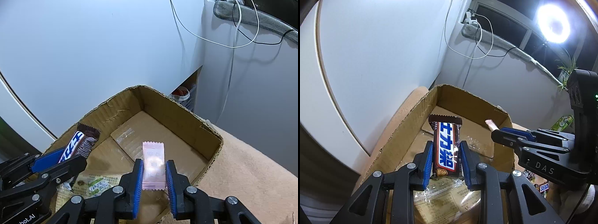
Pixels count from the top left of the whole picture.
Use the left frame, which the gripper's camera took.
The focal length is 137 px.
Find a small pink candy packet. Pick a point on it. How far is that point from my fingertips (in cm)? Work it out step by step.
Where the fingertips would meet: at (154, 167), depth ≈ 12.9 cm
Small pink candy packet: at (153, 165), depth ≈ 12.4 cm
Forward = object depth − fingertip depth = 12.4 − 12.9 = -0.5 cm
Right of the fingertips ≈ -0.1 cm
Down from the fingertips ≈ -0.3 cm
Total distance = √(forward² + right² + down²) = √((-0.5)² + (-0.1)² + (-0.3)²) = 0.6 cm
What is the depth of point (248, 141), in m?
0.654
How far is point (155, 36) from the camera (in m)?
0.279
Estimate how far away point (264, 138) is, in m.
0.551
